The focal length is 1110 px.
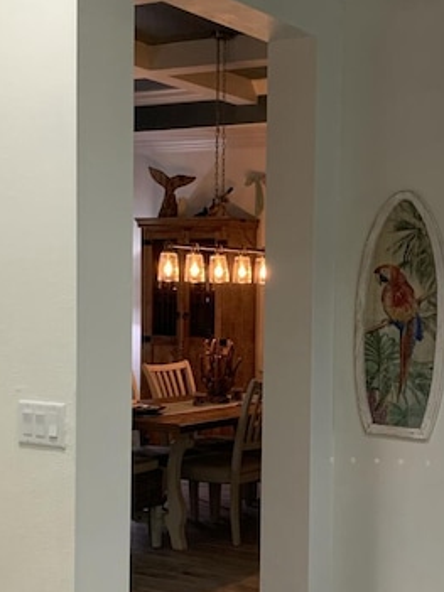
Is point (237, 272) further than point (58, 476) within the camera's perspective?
Yes

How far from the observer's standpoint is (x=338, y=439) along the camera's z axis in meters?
4.57

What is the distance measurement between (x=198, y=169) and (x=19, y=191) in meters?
6.95

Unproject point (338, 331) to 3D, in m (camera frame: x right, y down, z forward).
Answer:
(0.48, 0.15, 4.57)

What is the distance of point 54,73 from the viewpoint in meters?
2.95

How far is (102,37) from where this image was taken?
3005 millimetres

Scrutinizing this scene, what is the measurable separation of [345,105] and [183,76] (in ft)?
9.71

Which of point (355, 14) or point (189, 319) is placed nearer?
point (355, 14)

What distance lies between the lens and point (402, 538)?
4.39m

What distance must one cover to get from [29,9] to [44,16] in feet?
0.20

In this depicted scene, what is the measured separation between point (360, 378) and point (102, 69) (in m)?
1.97

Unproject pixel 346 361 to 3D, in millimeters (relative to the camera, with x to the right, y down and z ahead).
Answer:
(518, 274, 4550)

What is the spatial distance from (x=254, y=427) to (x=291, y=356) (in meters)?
2.24

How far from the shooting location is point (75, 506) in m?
2.94

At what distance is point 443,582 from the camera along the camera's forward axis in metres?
4.28

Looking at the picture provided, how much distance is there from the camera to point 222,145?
956cm

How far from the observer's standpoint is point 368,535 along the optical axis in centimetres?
448

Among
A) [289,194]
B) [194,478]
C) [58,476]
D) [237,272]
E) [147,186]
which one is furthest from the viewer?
[147,186]

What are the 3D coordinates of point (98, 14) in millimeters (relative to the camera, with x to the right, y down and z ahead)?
(-321, -736, 2992)

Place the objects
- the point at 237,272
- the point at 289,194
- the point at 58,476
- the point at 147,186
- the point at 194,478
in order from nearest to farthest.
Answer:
the point at 58,476, the point at 289,194, the point at 194,478, the point at 237,272, the point at 147,186

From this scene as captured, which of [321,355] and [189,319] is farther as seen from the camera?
[189,319]

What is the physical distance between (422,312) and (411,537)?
2.97 feet

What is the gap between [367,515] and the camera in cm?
449
